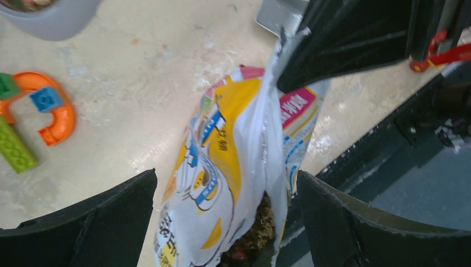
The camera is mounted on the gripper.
- What sign is the orange toy at <31, 80>'s horizontal offset from centre if leftward counts as positive, negative or positive?
= positive
- If this photo were flipped upside down, would the orange toy at <31, 80> appear below the green brick at <15, 152>?
= yes
- Were the photo reflected across its vertical midline, where would the orange toy at <31, 80> end up, left or right?
= right
